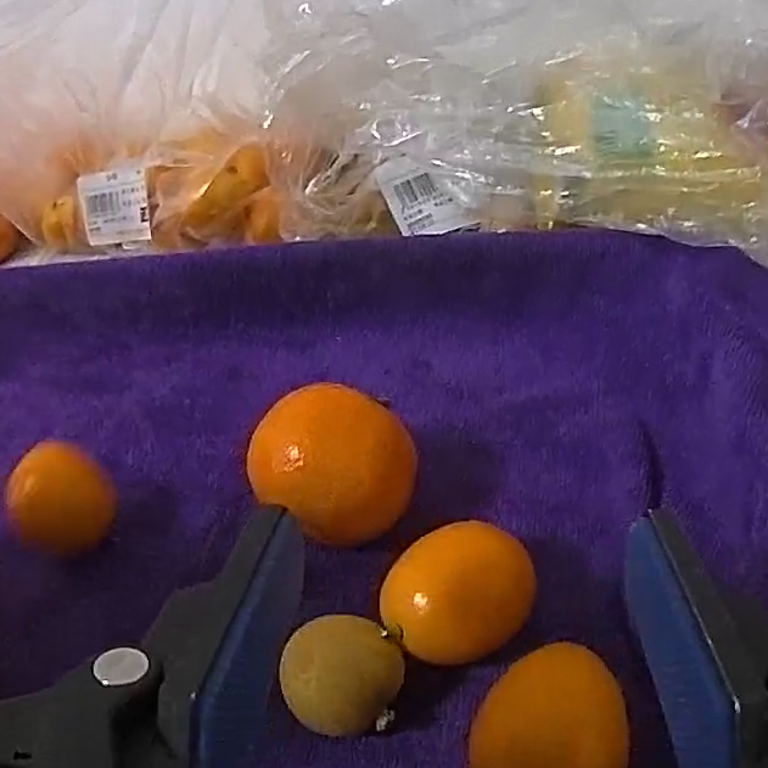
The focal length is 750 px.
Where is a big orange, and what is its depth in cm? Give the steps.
Position in the image: (332, 463)
Opposite edges: (264, 413), (405, 513)
Size in the image = √((405 − 264)² + (513 − 413)²) = 173 px
Physical size ≈ 4.4 cm
Depth = focal length × physical size / size in the image = 750 × 4.4 / 173 = 19.1 cm
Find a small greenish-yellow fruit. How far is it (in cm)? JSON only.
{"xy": [342, 676], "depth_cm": 14.8}
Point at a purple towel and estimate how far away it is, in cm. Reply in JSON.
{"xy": [513, 332], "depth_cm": 26.0}
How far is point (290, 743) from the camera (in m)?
0.154
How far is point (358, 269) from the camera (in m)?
0.267
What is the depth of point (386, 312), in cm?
26.9
